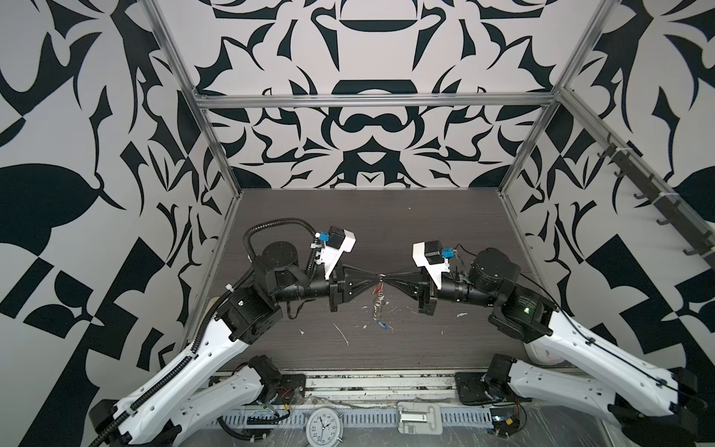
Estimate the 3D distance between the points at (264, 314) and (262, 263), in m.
0.087
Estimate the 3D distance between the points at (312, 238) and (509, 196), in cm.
108.7
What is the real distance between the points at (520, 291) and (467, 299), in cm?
9.1
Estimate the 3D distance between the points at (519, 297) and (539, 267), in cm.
68.6
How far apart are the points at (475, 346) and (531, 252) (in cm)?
48.6
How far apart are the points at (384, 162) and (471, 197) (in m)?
0.417
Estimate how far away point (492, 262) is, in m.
0.451
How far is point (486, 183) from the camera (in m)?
1.253
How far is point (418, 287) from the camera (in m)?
0.513
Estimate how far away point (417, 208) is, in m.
1.184
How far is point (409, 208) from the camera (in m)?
1.173
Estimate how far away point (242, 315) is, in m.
0.461
